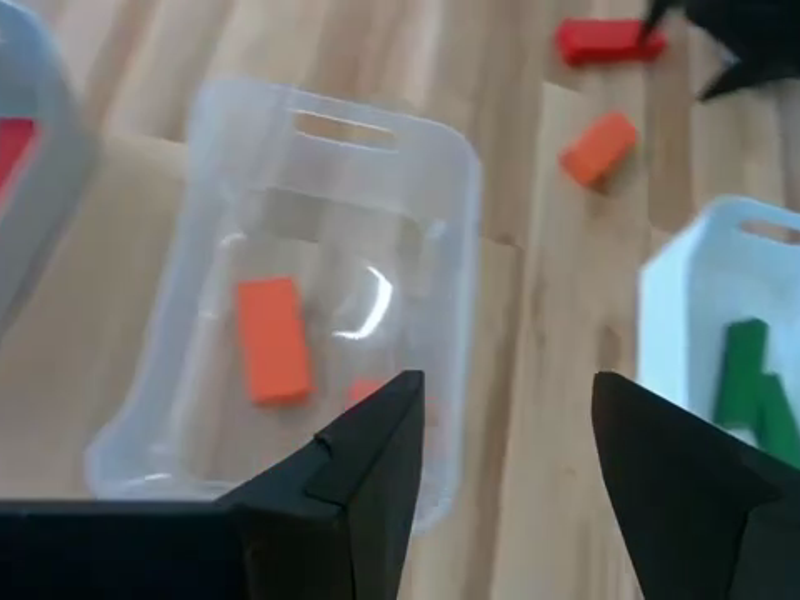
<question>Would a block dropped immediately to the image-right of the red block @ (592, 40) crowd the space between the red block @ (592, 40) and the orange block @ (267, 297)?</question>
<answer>no</answer>
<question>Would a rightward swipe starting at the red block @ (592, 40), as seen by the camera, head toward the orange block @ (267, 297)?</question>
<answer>no</answer>
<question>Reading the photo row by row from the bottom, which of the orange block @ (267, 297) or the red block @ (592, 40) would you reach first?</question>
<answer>the orange block</answer>
